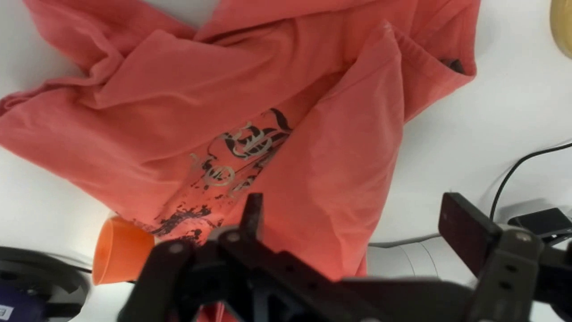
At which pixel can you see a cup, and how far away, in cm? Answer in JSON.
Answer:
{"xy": [128, 250], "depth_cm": 29.0}

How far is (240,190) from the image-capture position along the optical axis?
0.297 metres

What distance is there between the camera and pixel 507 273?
89 mm

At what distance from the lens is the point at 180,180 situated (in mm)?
260

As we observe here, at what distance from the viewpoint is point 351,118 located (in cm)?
23.1

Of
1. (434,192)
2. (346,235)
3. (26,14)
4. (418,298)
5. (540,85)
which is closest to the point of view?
(418,298)

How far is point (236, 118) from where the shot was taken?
23.4 centimetres

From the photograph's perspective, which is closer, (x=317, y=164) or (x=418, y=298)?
(x=418, y=298)

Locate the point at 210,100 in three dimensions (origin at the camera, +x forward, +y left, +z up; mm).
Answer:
(220, 52, 41)

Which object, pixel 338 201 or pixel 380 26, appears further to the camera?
pixel 338 201

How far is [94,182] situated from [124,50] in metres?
0.108

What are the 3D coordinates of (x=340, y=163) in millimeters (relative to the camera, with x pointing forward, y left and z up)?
(240, -39, -1)

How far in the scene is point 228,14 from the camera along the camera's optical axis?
194mm

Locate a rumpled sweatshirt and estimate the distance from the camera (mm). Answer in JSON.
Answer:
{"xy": [339, 174], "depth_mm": 241}

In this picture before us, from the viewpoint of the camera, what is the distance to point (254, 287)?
9.6 centimetres

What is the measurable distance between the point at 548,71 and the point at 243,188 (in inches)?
11.14

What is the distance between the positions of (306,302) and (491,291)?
0.149 feet

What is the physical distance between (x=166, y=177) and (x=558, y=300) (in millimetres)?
233

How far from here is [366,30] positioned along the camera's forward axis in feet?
0.721
